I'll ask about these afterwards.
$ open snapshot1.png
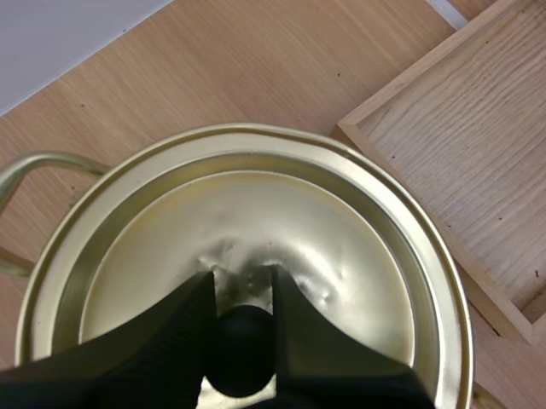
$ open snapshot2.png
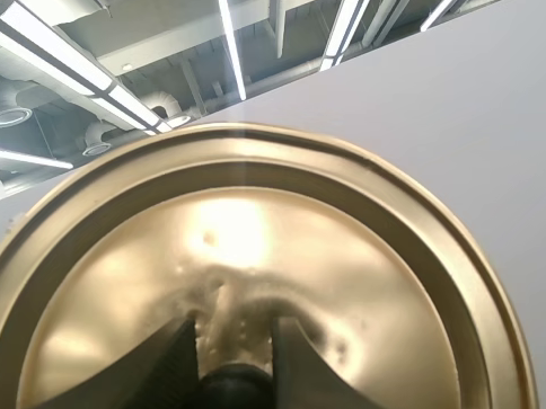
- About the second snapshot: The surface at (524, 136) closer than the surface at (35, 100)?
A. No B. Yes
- B
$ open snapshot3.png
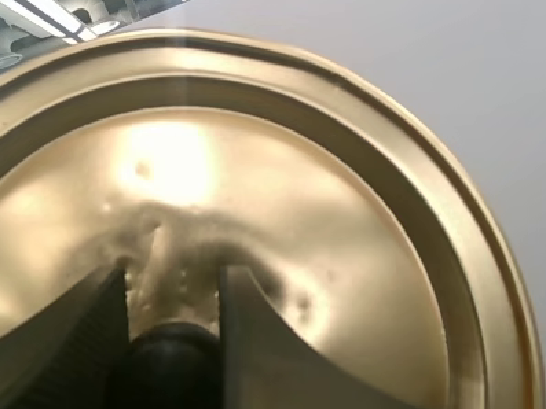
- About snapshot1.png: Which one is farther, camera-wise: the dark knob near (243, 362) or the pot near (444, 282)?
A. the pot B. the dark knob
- A
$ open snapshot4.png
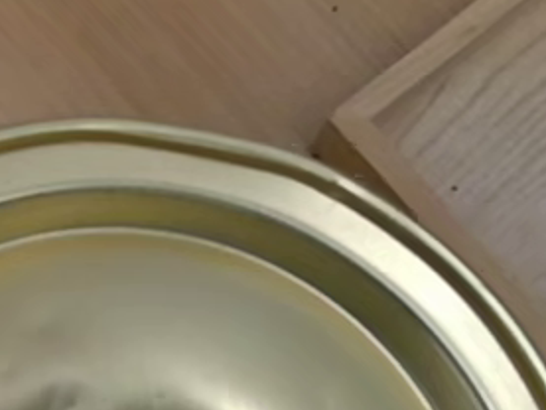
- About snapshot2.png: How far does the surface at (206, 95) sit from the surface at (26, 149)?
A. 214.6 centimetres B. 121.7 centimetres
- B
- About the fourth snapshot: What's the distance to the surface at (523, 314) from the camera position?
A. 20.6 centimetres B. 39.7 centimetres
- A
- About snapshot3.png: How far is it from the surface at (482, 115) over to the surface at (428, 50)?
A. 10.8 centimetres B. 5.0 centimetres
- B
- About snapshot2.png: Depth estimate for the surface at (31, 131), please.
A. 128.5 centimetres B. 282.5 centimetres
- B
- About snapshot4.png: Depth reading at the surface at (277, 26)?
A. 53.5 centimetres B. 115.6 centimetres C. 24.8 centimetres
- C
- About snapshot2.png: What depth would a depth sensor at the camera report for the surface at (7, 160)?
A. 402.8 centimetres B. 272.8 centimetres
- B
